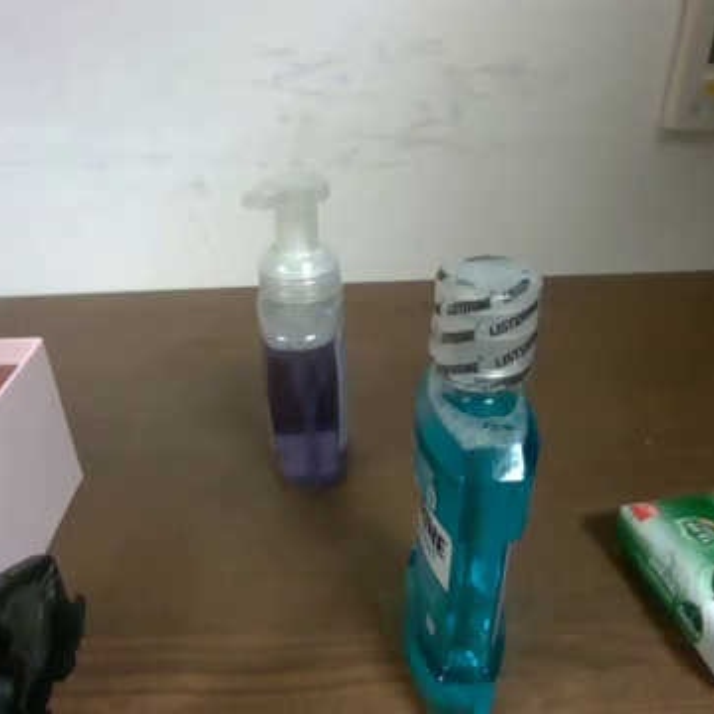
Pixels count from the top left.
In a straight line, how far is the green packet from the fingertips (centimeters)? ~25 cm
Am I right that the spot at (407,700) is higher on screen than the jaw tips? no
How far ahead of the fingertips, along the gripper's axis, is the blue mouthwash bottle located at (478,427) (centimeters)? ~9 cm
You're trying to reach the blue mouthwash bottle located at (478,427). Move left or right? right
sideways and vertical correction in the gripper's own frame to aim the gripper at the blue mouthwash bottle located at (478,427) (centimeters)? right by 3 cm, down by 3 cm
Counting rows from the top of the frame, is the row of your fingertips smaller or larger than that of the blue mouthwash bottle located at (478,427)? larger
